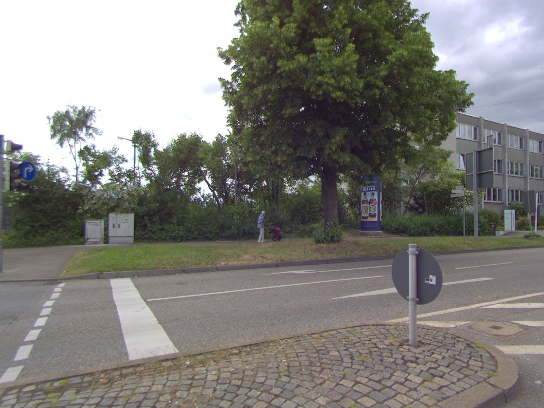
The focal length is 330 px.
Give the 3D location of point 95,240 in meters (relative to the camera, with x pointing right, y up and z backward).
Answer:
(-7.02, -1.39, -13.37)

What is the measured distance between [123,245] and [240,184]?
10703mm

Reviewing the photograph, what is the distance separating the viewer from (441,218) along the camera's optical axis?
2319 centimetres

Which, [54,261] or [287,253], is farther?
[287,253]

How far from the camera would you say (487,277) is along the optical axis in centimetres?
726

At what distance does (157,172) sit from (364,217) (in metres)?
13.1

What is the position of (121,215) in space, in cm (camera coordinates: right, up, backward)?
(-736, -55, -1638)

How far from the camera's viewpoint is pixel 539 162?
147 ft

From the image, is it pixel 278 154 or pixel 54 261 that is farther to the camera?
pixel 278 154

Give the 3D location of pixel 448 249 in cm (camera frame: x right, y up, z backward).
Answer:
(757, -186, -1433)

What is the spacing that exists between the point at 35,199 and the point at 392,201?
26.2 meters

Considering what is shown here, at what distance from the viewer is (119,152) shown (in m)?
18.1

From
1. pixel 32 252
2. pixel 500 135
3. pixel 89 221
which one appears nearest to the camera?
pixel 32 252

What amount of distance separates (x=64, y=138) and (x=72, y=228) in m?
4.32

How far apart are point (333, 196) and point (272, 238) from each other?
133 inches

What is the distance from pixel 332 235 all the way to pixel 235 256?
5781 mm

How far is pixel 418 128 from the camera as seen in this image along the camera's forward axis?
1644 cm

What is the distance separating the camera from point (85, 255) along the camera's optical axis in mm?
9801

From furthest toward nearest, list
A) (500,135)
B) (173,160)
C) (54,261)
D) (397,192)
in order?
(500,135) → (397,192) → (173,160) → (54,261)

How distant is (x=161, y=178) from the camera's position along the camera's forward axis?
58.2 feet

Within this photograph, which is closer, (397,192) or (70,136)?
(70,136)

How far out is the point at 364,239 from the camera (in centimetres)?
1434

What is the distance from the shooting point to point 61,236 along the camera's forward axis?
15.4 m
